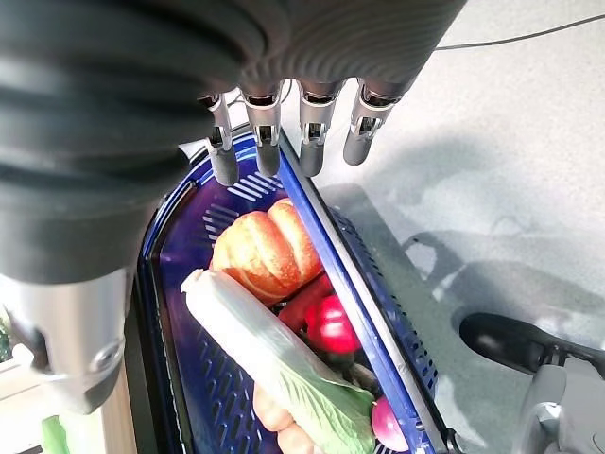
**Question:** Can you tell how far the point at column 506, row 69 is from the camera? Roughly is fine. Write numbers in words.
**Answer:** fifty-six centimetres

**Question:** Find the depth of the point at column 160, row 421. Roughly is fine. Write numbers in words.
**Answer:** thirty-six centimetres

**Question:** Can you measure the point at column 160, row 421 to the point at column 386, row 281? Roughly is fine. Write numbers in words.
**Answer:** forty-four centimetres

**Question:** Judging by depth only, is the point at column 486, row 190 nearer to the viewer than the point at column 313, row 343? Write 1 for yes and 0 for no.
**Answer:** 0

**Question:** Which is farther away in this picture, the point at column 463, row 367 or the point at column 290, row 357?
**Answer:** the point at column 463, row 367

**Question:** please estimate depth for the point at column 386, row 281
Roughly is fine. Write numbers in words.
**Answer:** sixty centimetres

